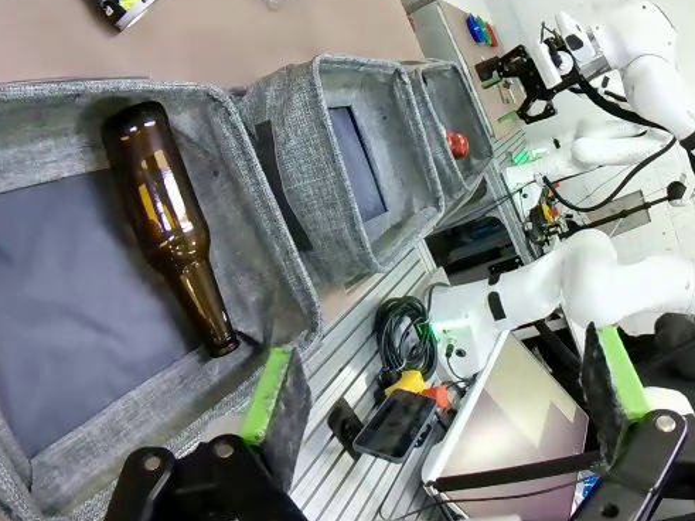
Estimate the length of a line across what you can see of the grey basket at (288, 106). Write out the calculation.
True size ≈ 21.7 cm
Edges: (311, 63), (393, 263)
Size in the image = √((393 - 311)² + (263 - 63)²) = 216 px
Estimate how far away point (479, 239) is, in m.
2.283
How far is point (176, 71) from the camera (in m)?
0.439
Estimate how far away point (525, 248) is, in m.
2.079
